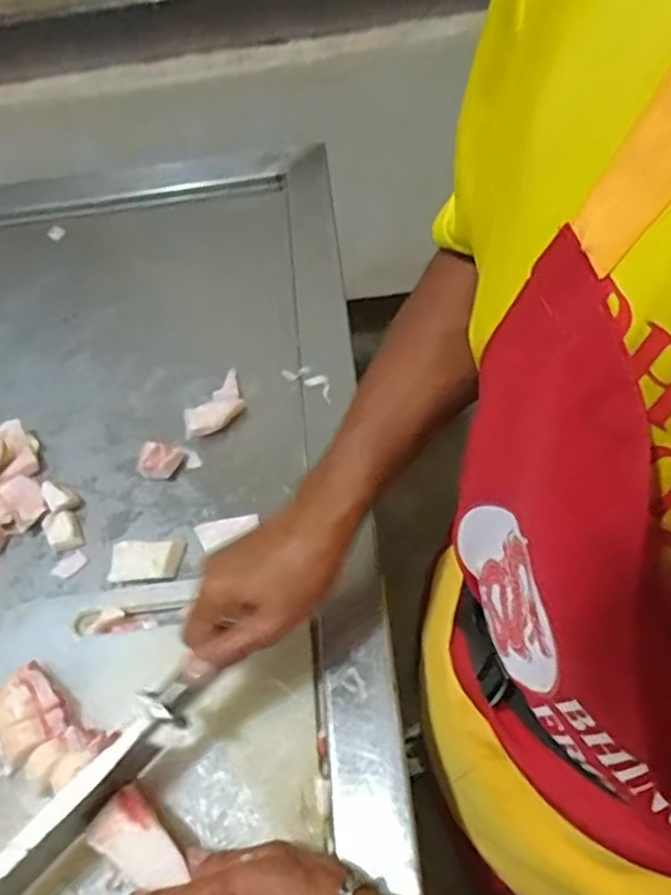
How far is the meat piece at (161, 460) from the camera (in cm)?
62.0
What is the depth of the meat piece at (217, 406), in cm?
64.6
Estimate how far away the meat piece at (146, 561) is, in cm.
56.7
